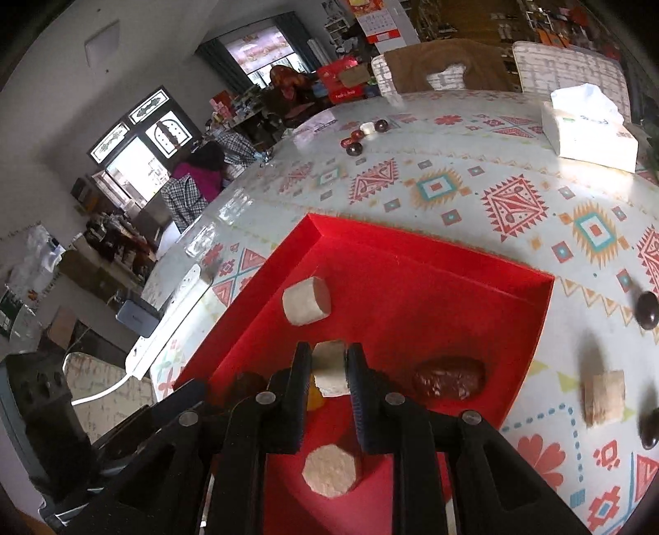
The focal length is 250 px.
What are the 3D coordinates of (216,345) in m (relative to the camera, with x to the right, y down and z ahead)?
(-0.108, 0.061, 0.230)

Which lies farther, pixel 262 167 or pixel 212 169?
pixel 212 169

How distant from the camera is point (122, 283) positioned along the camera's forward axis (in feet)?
6.55

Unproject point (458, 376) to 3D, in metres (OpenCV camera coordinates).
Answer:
(0.071, 0.049, 0.116)

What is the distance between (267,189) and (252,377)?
0.39 meters

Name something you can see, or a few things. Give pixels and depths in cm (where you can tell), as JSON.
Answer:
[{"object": "patterned counter", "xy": [474, 189], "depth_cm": 21.8}, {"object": "tissue box", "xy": [589, 132]}, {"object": "red tray", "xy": [453, 264], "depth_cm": 16.7}]

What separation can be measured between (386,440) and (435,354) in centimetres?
10.0

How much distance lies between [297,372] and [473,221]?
0.661ft

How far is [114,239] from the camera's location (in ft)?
7.71

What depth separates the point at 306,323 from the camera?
205 mm

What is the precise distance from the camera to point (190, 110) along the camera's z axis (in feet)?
11.43

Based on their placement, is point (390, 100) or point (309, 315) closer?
point (309, 315)

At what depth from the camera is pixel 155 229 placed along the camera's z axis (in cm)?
368.3

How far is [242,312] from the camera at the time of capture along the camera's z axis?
0.24 m

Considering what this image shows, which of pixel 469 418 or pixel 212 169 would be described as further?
pixel 212 169

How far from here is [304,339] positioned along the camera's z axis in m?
0.21

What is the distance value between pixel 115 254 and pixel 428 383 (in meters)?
3.27

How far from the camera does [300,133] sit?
0.64 meters
